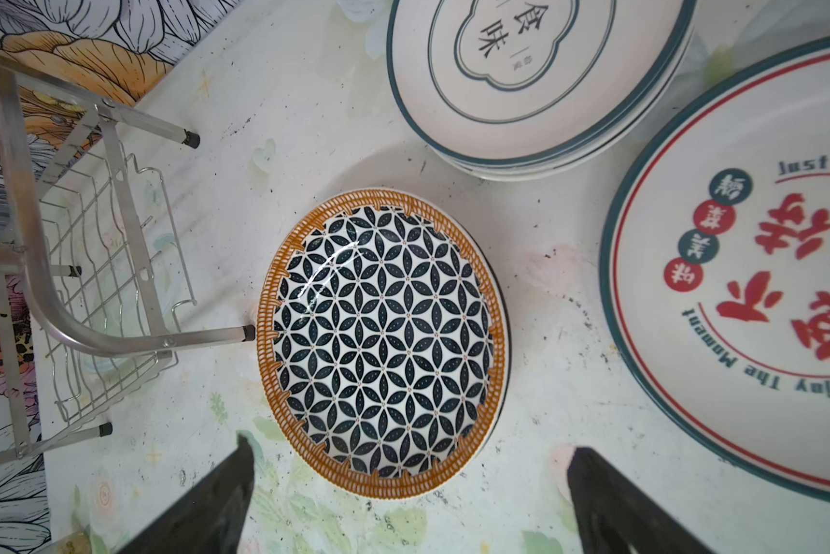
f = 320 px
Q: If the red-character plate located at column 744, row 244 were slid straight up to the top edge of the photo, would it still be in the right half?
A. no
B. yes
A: B.
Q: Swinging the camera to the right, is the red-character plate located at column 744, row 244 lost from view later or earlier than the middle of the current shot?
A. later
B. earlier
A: A.
